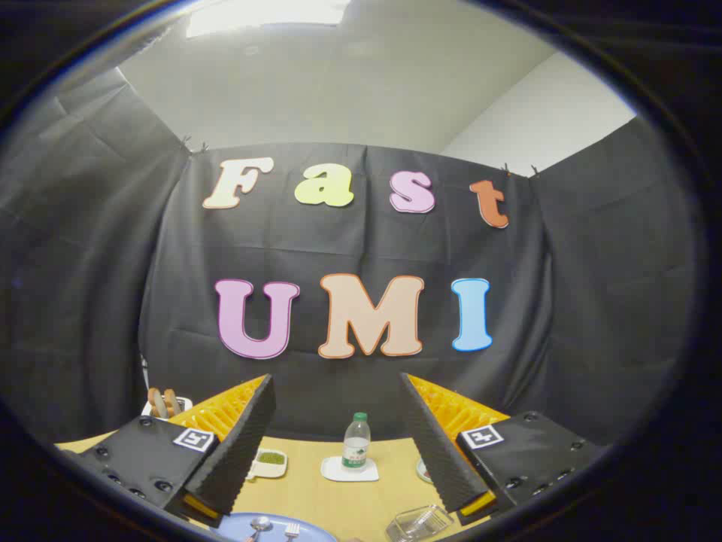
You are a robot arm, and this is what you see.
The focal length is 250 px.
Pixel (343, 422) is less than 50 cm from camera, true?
no
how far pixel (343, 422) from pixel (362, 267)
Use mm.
599 mm
